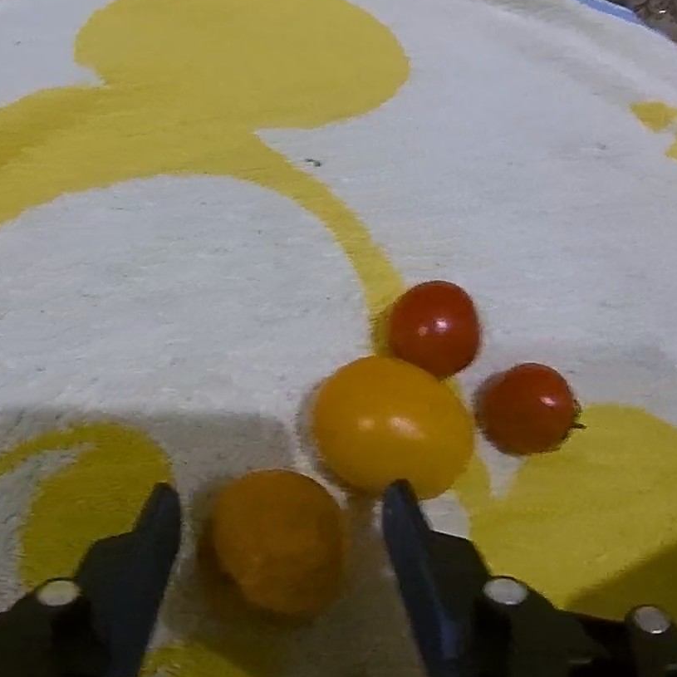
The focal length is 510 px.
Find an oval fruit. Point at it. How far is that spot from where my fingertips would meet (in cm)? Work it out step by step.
Where the fingertips would meet: pixel (280, 495), depth ~ 13.1 cm
Oval fruit: pixel (385, 419), depth ~ 11.6 cm
Ahead = object depth - fingertip depth = 11.6 - 13.1 = -1.5 cm
Right of the fingertips ~ 2.4 cm
Down from the fingertips ~ -2.1 cm
Total distance = sqrt(ahead**2 + right**2 + down**2) = sqrt((-1.5)**2 + 2.4**2 + (-2.1)**2) = 3.5 cm
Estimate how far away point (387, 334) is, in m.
0.145
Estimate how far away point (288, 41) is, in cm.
19.8
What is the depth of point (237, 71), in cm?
18.6
